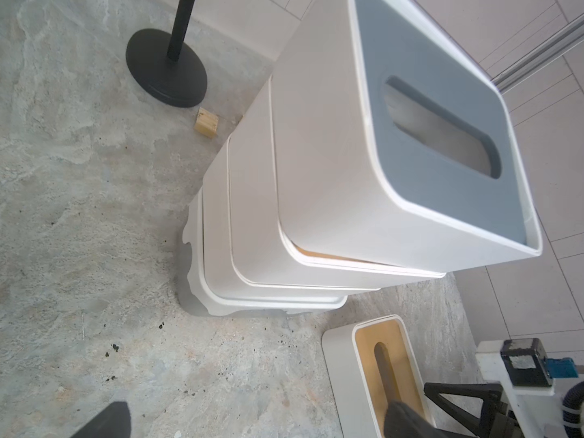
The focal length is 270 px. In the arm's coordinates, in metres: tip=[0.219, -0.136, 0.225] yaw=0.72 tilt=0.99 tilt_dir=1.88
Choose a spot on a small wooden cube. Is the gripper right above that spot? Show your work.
Small wooden cube: at (206, 121)
Spot straight below the gripper: (145, 392)
Gap right in the picture ≈ 0.027 m
Gap up in the picture ≈ 0.325 m
Picture right, in the arm's axes = (cos(yaw), sin(yaw)) = (cos(0.72), sin(0.72)) = (0.752, 0.659)
Picture up, in the arm's axes = (-sin(yaw), cos(yaw)) = (-0.659, 0.752)
Move = gap right × picture right + gap up × picture up = 0.027 × (0.752, 0.659) + 0.325 × (-0.659, 0.752) = (-0.194, 0.262) m
Target = tip + move = (0.219, -0.136) + (-0.194, 0.262) = (0.025, 0.126) m
Distance to move = √((-0.194)² + 0.262²) = 0.326 m
Lined up (within 0.02 m)? 0.326 ≥ 0.02, so no
